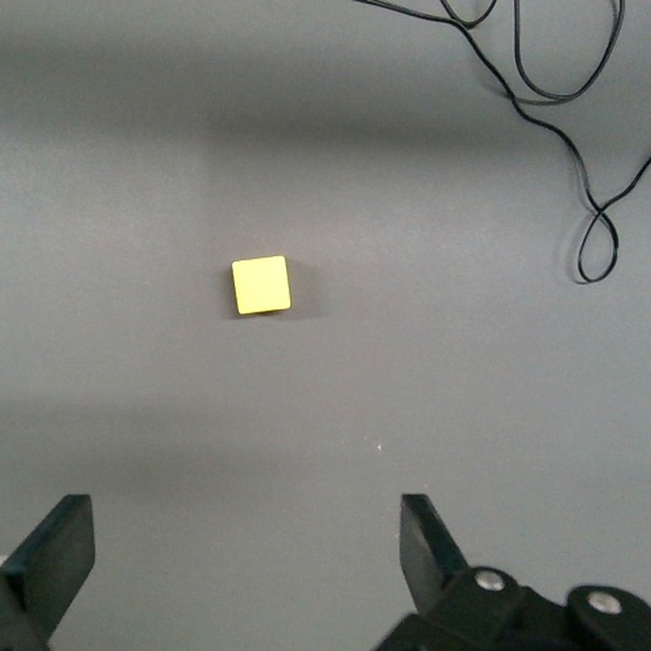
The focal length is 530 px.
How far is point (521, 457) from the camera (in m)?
0.559
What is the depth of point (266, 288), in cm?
50.3
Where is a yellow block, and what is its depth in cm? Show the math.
Position in the image: (262, 277)
Edges: (235, 288), (288, 281)
Size in pixels = sqrt((288 - 235)^2 + (288 - 281)^2) = 53 px
Real size ≈ 5.0 cm
Depth = focal length * real size / size in pixels = 530 * 5.0 / 53 = 50.0 cm
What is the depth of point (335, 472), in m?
0.566
